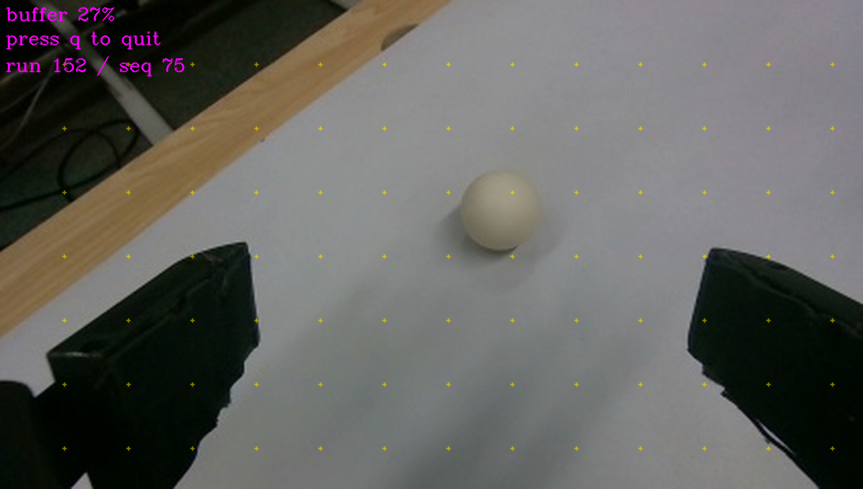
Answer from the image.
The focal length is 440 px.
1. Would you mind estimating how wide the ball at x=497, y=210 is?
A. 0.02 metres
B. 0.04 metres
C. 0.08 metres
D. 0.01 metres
B.
